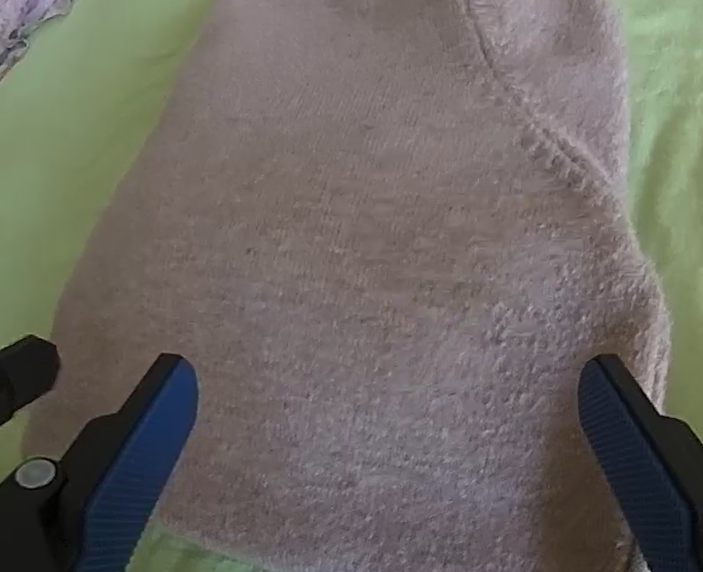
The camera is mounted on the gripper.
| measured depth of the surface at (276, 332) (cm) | 17.3 |
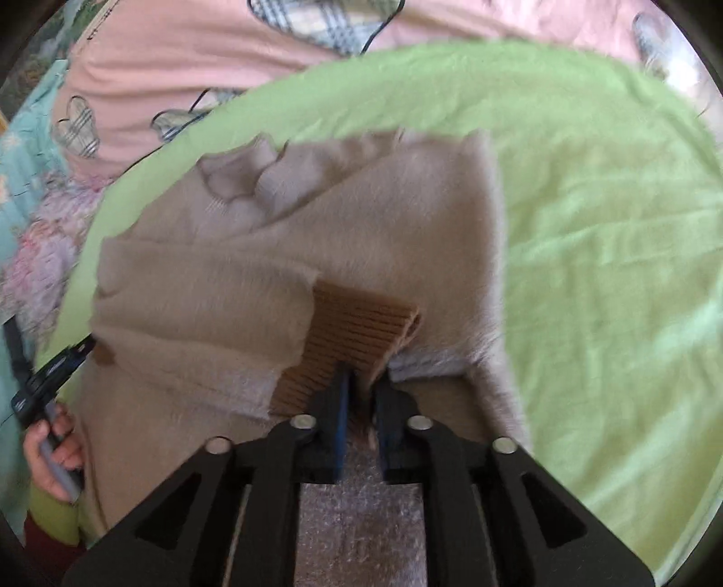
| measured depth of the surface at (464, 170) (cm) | 14.9 |
